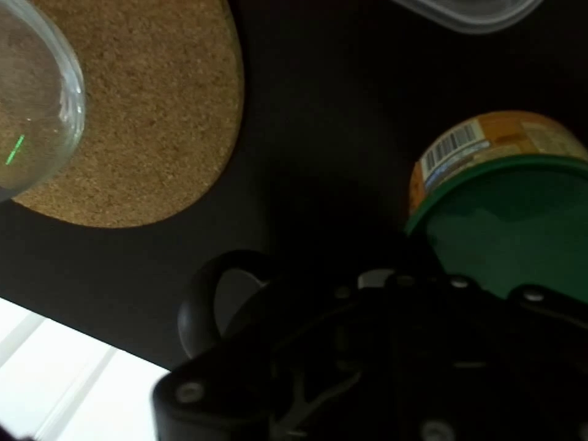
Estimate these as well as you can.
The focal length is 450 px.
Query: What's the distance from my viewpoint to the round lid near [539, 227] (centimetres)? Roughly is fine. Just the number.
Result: 16
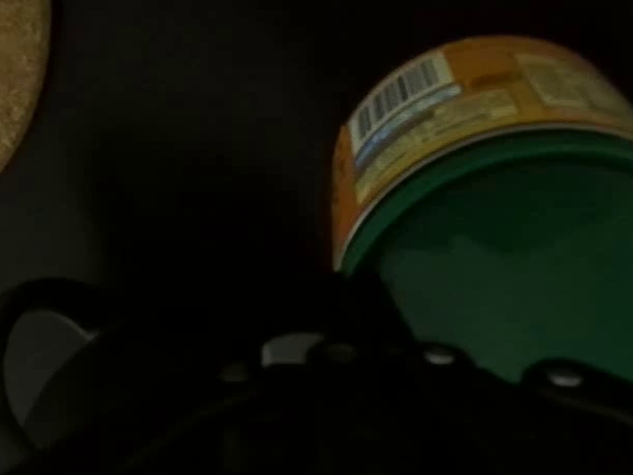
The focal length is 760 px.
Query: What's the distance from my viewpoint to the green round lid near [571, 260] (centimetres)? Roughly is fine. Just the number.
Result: 16
